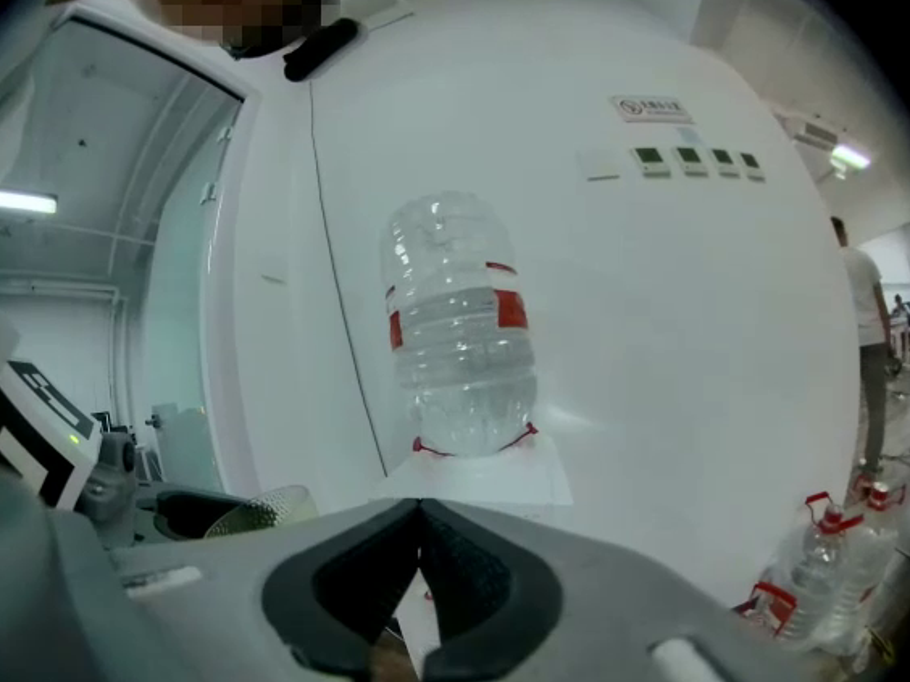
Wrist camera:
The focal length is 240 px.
the dispenser at x=468, y=481 distance from the bottle at x=459, y=326 (millimetres)	229
the bottle at x=459, y=326 width (millimetres)	221
